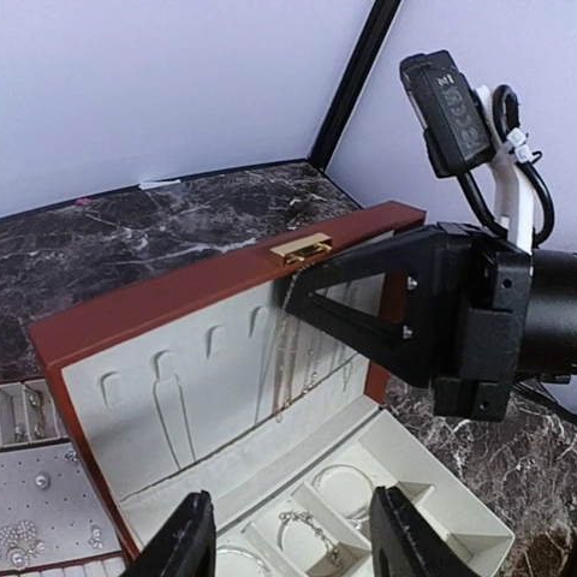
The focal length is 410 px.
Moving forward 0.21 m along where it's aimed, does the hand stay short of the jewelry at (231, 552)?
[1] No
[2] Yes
[1] No

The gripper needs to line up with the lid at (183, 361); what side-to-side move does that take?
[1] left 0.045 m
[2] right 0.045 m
[1] left 0.045 m

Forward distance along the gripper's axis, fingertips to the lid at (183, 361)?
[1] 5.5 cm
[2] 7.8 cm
[2] 7.8 cm

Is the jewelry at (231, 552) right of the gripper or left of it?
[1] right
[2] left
[2] left

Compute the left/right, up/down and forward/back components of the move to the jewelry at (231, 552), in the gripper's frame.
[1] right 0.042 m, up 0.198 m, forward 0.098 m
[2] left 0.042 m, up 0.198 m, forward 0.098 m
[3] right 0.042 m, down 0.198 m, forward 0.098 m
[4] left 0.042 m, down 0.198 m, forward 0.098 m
[4] left 0.042 m, down 0.198 m, forward 0.098 m

